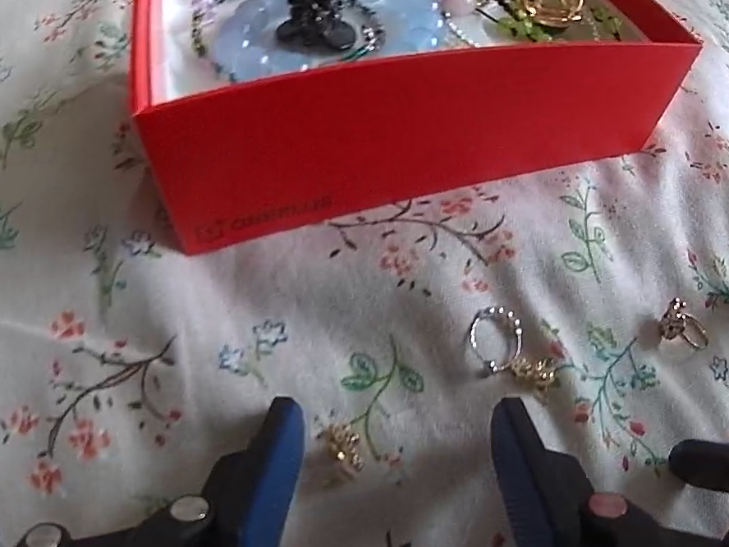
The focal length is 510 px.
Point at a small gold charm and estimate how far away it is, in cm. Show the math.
Position in the image: (340, 437)
Opposite edges: (326, 427), (363, 463)
Size in the image = √((363 - 326)² + (463 - 427)²) = 52 px
Real size ≈ 1.3 cm
Distance = focal length × real size / size in the image = 510 × 1.3 / 52 = 12.8 cm
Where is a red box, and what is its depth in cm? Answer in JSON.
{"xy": [253, 159], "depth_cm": 12.0}
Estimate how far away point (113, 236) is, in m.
0.136
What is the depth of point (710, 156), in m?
0.185
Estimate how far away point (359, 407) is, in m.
0.130
